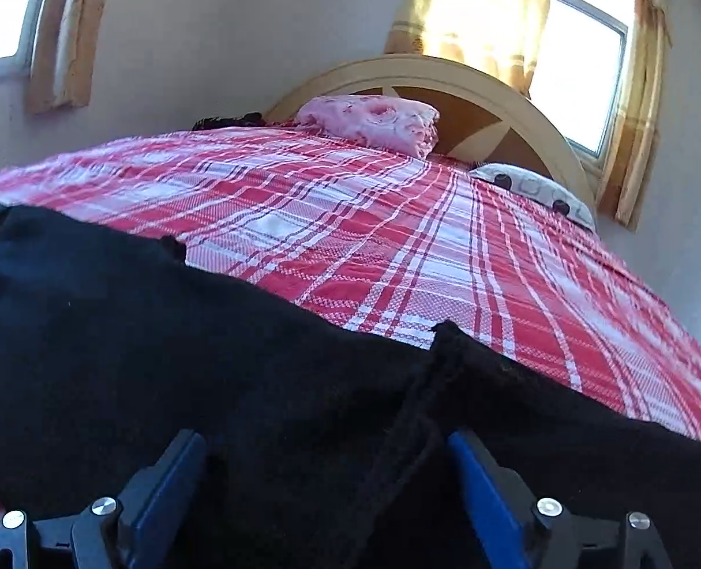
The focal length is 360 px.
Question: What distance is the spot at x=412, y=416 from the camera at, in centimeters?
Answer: roughly 11.0 centimeters

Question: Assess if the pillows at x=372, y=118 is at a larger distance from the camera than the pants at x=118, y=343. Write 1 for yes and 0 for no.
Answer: 1

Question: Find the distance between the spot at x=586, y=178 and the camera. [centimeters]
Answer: roughly 150.1 centimeters

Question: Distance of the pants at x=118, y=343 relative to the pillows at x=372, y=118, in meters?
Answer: roughly 1.398 meters

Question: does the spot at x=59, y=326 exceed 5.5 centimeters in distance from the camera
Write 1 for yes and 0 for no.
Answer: 1

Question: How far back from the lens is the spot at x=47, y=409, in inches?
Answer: roughly 3.5 inches

